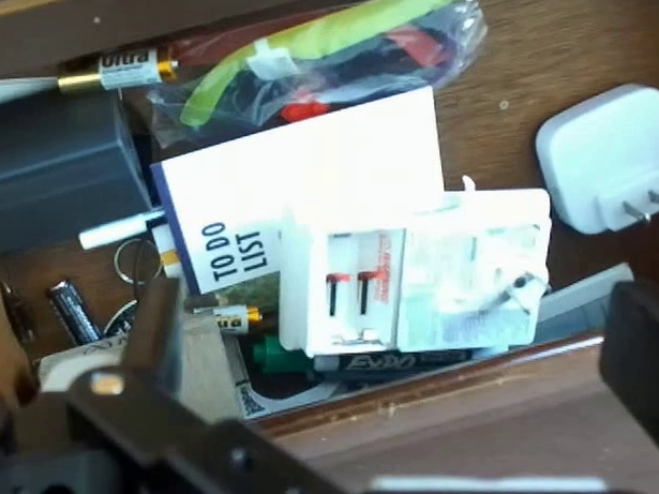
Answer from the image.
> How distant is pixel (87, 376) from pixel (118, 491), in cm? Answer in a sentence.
The distance from pixel (118, 491) to pixel (87, 376) is 1.8cm.
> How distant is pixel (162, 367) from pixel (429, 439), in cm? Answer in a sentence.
The distance from pixel (429, 439) to pixel (162, 367) is 15.5cm.
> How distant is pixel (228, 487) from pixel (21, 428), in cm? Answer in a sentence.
The distance from pixel (21, 428) to pixel (228, 487) is 4.0cm.
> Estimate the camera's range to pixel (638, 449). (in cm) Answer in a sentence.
Pixel (638, 449) appears at a camera distance of 28.7cm.
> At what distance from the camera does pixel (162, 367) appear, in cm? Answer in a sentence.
The image puts pixel (162, 367) at a depth of 12.7cm.
